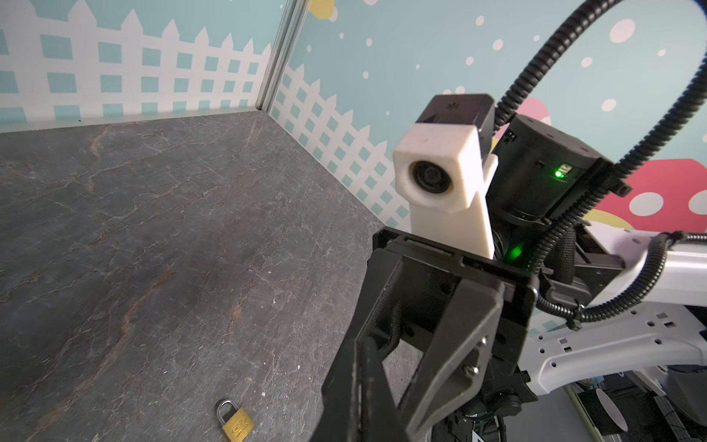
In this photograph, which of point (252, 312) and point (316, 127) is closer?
point (252, 312)

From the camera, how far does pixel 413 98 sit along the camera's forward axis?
0.585 metres

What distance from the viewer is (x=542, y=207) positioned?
0.160 metres

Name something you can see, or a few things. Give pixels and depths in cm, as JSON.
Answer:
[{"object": "brass padlock", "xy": [235, 421], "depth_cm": 26.5}]

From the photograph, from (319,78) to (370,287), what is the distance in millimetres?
658

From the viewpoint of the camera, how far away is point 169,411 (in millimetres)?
251

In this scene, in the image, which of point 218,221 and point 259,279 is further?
point 218,221

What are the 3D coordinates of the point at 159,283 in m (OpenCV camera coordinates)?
(-0.254, 0.084, 0.315)

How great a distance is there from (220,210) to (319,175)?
0.285 m

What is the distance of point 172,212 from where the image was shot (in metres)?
0.380

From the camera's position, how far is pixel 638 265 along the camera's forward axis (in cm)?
20.7

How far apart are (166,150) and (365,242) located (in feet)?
1.409

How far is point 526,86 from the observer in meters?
0.112

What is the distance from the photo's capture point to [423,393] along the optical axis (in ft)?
0.326

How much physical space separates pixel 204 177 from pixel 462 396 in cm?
49.4

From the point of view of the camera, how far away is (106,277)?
29.0cm

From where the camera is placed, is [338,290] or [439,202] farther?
[338,290]

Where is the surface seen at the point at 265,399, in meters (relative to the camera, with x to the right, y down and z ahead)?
(-0.113, 0.212, 0.300)
